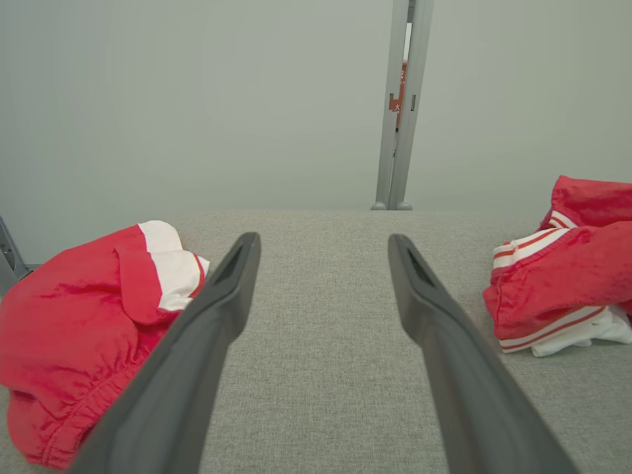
what's the gap in depth from the garment at pixel (606, 256) to the surface at (195, 193)
[A] 0.565 metres [B] 1.024 metres
Answer:
A
Find the depth of the surface at (572, 157).
[A] 0.494 metres [B] 0.777 metres
Answer:
B
Say the depth of the surface at (45, 70).
[A] 1.283 metres [B] 0.632 metres
Answer:
B
